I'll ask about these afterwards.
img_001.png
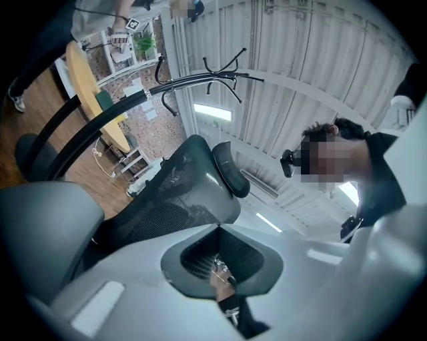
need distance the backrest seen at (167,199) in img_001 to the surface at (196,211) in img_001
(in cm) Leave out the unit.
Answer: 14
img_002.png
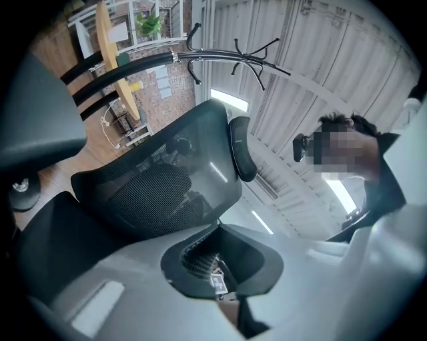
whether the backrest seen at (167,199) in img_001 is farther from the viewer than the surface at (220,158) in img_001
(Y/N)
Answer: N.
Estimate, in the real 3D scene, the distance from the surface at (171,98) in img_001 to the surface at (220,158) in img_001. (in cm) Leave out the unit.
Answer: 301
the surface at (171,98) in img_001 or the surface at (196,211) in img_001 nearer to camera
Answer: surface at (196,211) in img_001
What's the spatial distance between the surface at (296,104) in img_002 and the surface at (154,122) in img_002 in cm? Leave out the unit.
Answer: 333
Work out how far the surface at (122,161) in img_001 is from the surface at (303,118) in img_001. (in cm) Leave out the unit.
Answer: 412
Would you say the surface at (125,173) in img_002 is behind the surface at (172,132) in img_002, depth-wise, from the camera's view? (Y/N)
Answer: N.
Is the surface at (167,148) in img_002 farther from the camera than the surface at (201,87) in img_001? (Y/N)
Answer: N.
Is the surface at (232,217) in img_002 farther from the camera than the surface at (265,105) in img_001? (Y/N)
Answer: Y.
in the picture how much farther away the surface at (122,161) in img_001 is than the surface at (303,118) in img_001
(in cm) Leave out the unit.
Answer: 86
